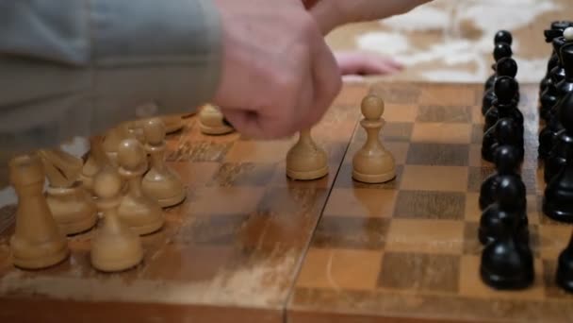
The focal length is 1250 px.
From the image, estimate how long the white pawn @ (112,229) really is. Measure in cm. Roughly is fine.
Approx. 5cm.
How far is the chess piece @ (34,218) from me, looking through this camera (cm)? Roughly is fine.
Approx. 60cm.
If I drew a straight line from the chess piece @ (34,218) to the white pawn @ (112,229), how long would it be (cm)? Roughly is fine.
Approx. 4cm.
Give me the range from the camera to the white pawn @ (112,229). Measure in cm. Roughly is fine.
Approx. 59cm.
